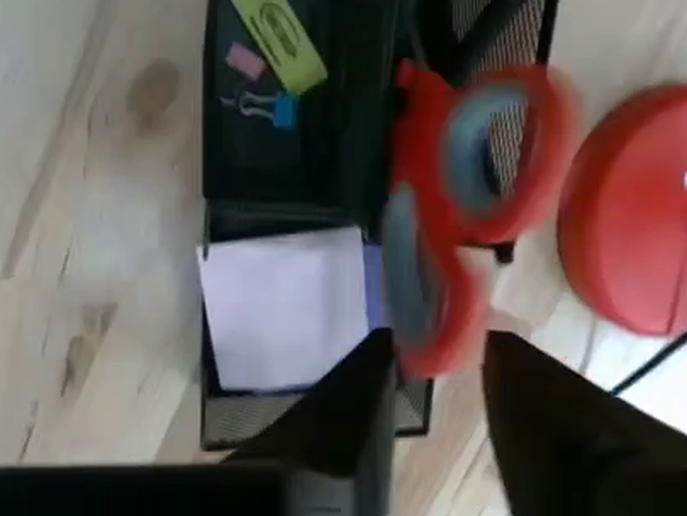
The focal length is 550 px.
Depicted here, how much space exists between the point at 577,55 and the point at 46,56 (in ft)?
0.81

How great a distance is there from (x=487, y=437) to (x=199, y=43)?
0.873ft

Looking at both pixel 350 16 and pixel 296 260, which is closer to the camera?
pixel 350 16

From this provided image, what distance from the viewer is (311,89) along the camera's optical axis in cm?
25.4

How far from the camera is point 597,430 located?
62 mm

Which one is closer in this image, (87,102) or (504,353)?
(504,353)

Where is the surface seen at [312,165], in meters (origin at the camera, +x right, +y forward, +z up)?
(-0.014, 0.264, 0.044)

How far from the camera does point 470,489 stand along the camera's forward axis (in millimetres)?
338

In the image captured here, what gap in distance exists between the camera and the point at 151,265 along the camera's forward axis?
0.864 feet

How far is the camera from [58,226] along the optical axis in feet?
0.82

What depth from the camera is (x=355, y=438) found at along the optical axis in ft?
0.21

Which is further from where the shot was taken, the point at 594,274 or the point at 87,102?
the point at 594,274

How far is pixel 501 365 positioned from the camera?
0.09 metres

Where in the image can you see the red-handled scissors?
(475,151)

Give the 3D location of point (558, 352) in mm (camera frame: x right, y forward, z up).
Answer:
(131, 324, -57)

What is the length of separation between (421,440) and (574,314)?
11.8 centimetres

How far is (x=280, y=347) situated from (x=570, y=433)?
23.2 centimetres

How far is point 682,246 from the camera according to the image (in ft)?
0.95
